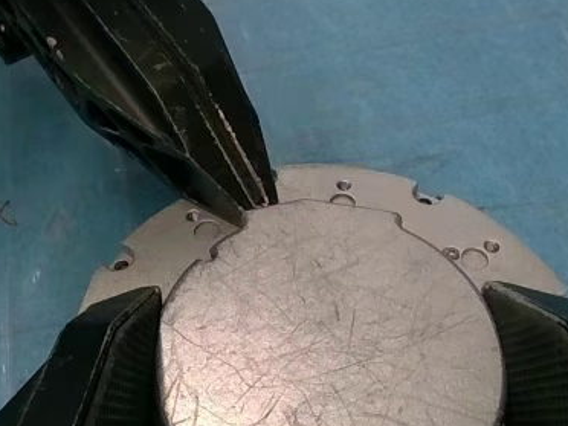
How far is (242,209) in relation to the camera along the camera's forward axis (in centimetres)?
10.8

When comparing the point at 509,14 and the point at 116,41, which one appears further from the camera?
the point at 509,14

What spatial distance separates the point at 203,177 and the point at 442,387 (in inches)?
2.13

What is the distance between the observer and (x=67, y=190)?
168mm

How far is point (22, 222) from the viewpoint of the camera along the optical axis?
161mm

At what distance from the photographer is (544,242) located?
0.16m

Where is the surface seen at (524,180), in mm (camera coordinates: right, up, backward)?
(66, 9, -171)

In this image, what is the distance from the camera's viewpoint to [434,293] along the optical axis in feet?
0.31

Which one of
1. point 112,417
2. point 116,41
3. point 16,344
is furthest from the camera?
point 16,344

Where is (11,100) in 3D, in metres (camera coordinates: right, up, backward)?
(-0.087, 0.036, -0.190)

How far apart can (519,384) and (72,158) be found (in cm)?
13.6

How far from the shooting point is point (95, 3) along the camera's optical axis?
115 millimetres

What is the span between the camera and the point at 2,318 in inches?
5.64

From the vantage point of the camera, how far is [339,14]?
21.7 centimetres

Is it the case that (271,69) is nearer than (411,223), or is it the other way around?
(411,223)

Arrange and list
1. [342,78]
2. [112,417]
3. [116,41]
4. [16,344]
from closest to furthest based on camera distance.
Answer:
1. [112,417]
2. [116,41]
3. [16,344]
4. [342,78]

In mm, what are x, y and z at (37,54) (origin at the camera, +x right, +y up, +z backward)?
(-51, 33, -124)

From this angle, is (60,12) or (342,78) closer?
(60,12)

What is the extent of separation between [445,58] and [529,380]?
139 millimetres

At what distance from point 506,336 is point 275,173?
53mm

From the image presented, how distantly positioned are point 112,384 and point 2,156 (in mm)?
127

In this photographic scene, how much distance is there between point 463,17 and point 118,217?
138 mm

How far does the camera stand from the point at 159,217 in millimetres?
115
